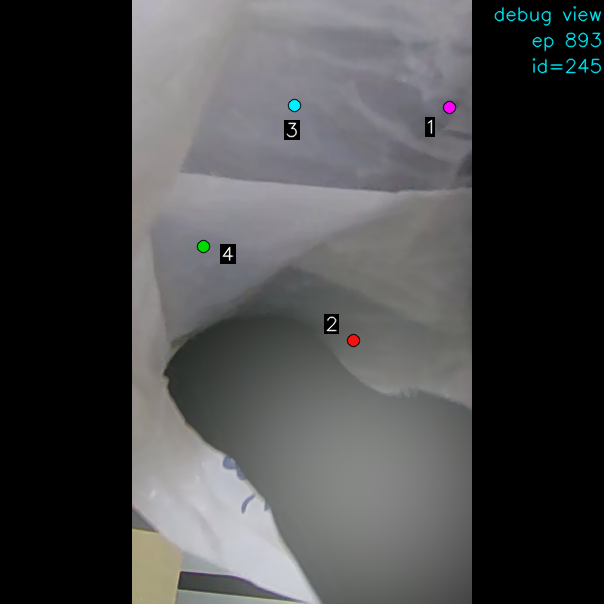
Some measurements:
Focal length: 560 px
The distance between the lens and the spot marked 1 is 8.5 centimetres.
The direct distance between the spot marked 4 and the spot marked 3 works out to 2.6 centimetres.
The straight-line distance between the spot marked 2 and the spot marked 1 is 4.0 centimetres.
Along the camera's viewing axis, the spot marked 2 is 9.2 centimetres out.
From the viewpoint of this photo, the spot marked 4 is 8.5 centimetres away.
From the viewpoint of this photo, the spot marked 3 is 8.3 centimetres away.
